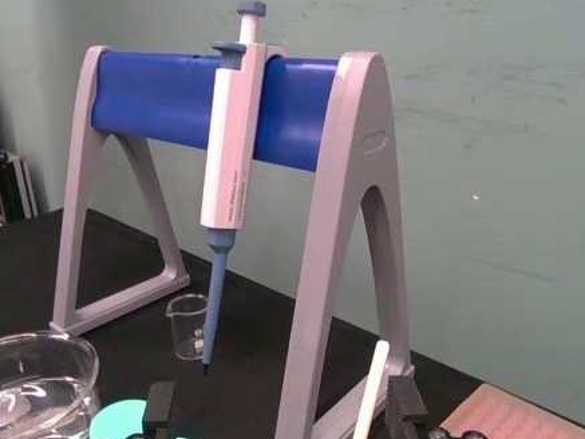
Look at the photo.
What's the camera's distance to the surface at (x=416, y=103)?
0.723 m
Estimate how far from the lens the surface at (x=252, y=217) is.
1.018 m
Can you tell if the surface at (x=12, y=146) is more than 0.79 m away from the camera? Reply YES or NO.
YES
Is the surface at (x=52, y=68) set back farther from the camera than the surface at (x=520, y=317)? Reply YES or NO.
YES
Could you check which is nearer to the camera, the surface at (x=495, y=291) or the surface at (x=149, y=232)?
The surface at (x=495, y=291)
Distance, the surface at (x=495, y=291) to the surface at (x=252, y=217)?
0.464 m
